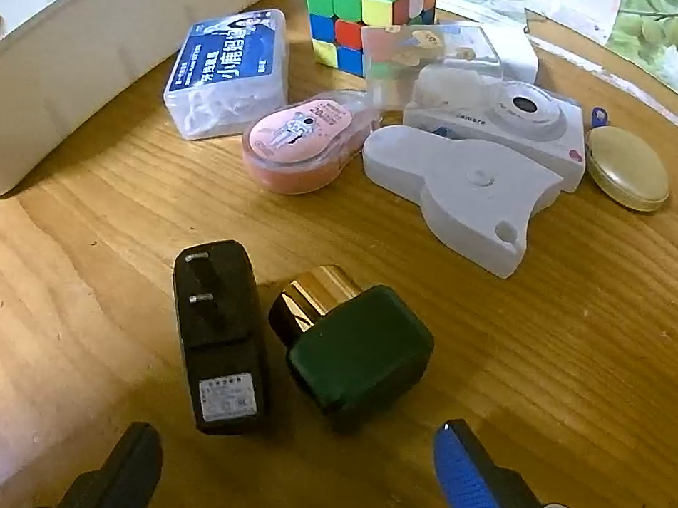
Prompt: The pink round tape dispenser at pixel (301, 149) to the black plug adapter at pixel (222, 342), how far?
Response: 9.6 centimetres

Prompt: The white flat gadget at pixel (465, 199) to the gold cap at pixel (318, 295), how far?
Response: 7.5 centimetres

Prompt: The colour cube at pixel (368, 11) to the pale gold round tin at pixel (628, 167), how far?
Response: 15.2 centimetres

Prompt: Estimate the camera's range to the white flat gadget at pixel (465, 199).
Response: 15.8 centimetres

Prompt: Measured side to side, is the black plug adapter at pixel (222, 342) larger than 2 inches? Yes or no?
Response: no

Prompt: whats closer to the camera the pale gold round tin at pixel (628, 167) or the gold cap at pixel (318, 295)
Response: the gold cap

